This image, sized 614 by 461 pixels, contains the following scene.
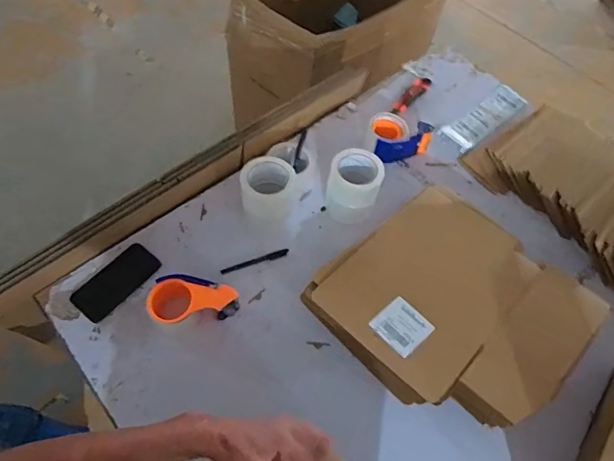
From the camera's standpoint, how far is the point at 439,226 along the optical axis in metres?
0.849

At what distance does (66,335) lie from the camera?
31.87 inches

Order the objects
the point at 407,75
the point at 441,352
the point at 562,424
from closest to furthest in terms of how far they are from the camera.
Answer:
1. the point at 441,352
2. the point at 562,424
3. the point at 407,75

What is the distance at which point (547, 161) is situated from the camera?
106.1 cm

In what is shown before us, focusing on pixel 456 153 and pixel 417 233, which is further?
pixel 456 153

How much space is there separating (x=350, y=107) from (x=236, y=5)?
63.8 cm

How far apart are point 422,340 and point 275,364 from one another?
0.270 meters

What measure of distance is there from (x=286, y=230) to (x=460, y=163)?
0.465 m

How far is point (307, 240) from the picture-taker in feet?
3.135

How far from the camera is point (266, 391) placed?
800 millimetres

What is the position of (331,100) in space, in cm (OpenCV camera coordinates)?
(6.2, -32.7, 112.3)

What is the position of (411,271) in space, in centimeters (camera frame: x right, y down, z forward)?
(19.1, 7.4, 81.4)

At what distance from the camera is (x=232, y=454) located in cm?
48.6

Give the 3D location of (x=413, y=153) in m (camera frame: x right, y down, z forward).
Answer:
(0.262, -0.190, 1.091)

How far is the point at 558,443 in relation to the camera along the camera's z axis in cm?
78.7

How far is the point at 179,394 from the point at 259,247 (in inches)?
12.18

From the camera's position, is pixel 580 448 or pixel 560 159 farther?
pixel 560 159

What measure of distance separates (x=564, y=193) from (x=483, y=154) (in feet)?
0.651

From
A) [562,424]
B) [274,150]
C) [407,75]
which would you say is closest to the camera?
[562,424]

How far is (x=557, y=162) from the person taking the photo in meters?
1.064

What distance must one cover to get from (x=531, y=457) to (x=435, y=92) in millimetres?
890

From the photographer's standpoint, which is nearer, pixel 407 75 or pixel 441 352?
pixel 441 352

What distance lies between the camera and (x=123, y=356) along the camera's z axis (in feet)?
2.613
